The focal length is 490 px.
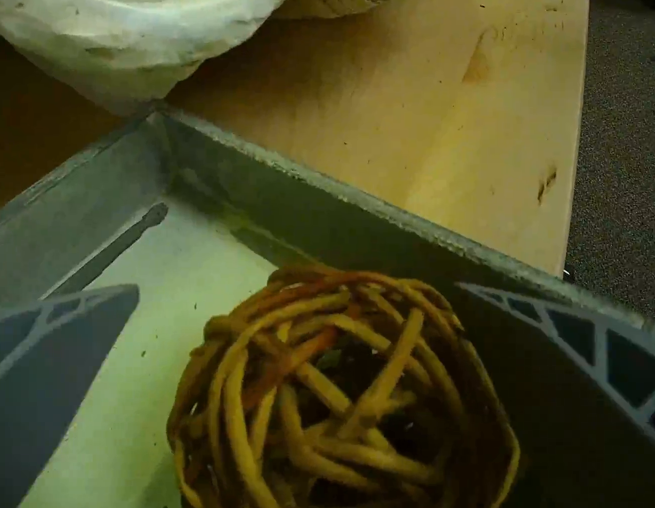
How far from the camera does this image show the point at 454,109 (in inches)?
10.47

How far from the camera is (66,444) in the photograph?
16.4 centimetres

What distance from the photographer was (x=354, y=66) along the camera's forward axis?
29.5 cm

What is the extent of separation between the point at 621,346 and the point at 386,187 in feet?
0.54

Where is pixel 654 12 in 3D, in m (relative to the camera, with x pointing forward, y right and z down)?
(1.777, 1.371, -0.945)

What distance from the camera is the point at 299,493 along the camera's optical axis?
10.6 cm

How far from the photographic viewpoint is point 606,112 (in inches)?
55.67

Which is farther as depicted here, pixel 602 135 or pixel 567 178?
pixel 602 135

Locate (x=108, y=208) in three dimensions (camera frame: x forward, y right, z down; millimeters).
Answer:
(205, -96, -17)

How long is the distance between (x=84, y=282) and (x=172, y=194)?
5.8 centimetres

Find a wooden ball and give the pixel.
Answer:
[341,428]

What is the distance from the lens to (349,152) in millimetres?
250

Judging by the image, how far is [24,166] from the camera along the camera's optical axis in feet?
0.84

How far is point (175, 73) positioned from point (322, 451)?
5.34 inches

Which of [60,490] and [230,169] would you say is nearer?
[60,490]

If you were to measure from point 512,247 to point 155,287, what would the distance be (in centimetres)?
15.1

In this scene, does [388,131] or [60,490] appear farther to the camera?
[388,131]

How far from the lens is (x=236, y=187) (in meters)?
0.20
